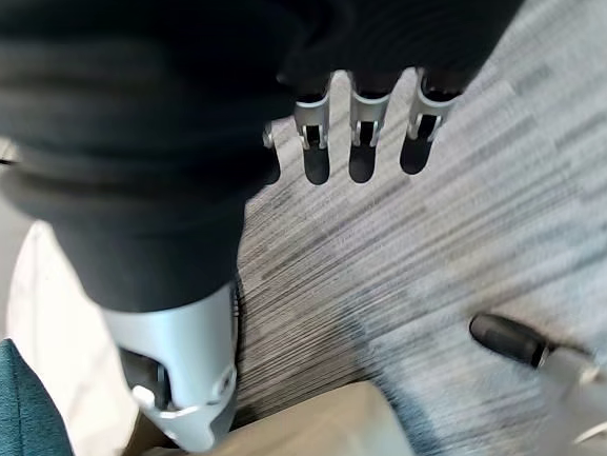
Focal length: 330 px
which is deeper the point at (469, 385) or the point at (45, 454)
The point at (469, 385)

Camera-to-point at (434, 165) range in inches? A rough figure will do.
24 inches

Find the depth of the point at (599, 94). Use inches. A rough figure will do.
20 inches

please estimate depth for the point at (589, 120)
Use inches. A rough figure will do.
20 inches

